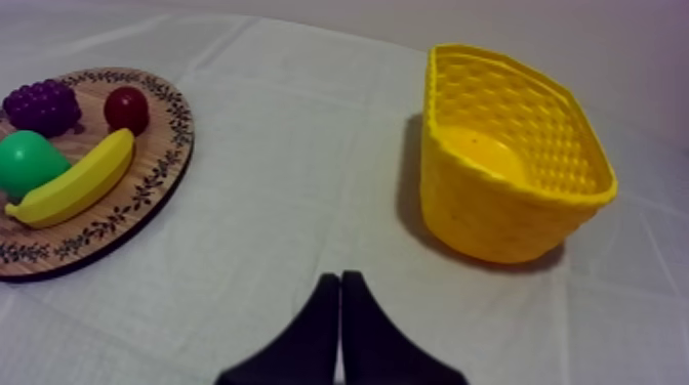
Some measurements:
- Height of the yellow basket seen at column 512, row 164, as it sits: 100 millimeters
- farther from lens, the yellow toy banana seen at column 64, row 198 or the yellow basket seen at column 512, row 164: The yellow basket
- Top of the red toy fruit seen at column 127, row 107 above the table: 42 millimeters
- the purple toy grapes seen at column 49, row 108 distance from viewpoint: 315 millimeters
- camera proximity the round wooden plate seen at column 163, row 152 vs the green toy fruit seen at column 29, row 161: The green toy fruit
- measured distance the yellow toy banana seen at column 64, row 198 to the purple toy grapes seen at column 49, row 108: 131 millimeters
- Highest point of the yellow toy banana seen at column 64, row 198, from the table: 35 millimeters
